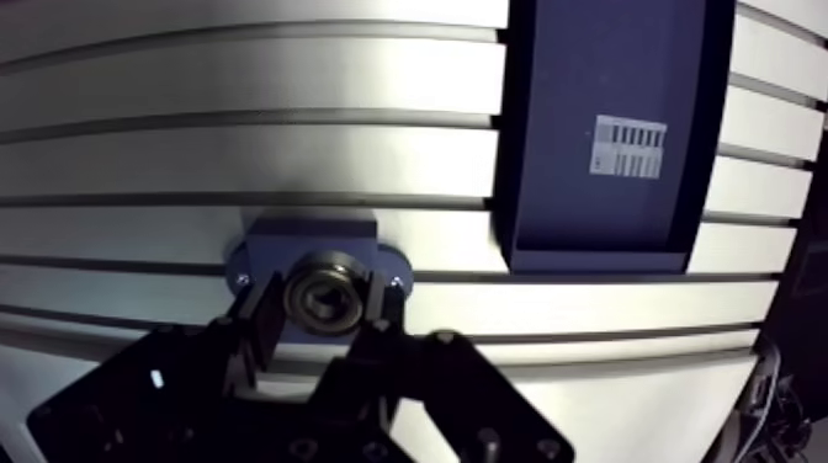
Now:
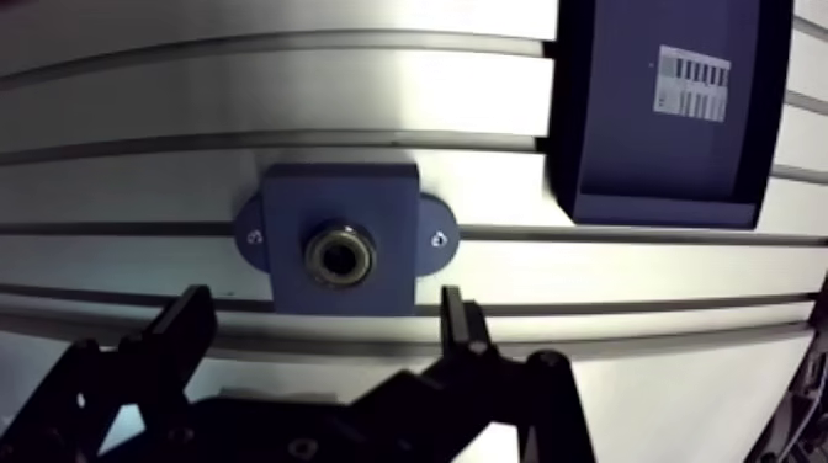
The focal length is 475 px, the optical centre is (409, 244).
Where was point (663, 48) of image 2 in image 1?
[600, 117]
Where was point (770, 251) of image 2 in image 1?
[708, 287]
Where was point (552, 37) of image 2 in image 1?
[498, 111]
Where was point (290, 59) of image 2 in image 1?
[270, 131]
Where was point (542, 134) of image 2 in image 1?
[488, 196]
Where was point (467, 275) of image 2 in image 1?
[421, 311]
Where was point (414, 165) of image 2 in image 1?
[374, 223]
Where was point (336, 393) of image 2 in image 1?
hidden
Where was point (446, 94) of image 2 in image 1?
[403, 162]
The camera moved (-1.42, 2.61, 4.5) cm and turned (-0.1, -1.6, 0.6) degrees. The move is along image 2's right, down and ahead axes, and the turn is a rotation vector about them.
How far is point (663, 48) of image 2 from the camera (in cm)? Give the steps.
Match in image 1: (600, 117)
Lens distortion: too large to triangulate
Depth by eye ≈ 20.4 cm
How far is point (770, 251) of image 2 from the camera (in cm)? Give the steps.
Match in image 1: (708, 287)
Lens distortion: too large to triangulate
Depth by eye ≈ 26.4 cm
